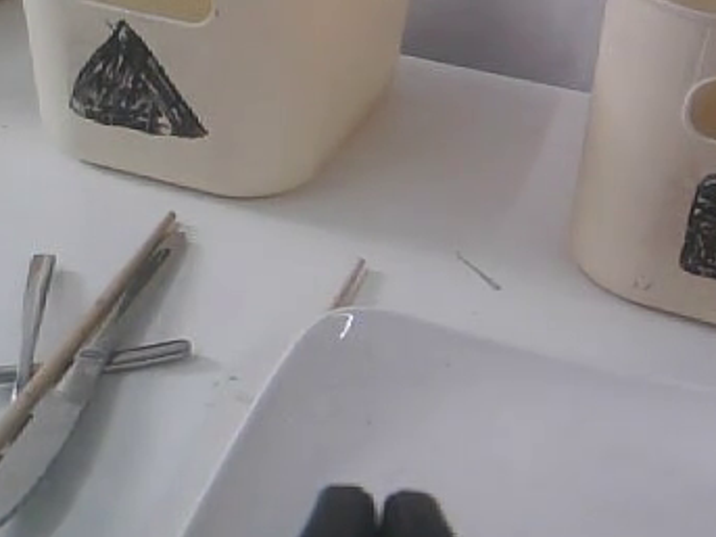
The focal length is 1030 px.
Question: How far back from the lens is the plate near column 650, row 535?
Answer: 0.359 m

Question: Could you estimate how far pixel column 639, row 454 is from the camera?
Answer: 0.395 m

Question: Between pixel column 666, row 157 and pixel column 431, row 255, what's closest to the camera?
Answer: Pixel column 666, row 157

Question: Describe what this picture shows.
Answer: Two cream containers with black hand-drawn shapes stand on a white surface, with a white dish in front, some metal utensils and thin sticks on the left, and dark gripper tips at the bottom edge.

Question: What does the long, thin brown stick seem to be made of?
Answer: It seems to be made of wood.

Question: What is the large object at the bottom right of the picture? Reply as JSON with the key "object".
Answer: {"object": "white plate or tray"}

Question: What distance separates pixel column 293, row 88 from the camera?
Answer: 0.524 m

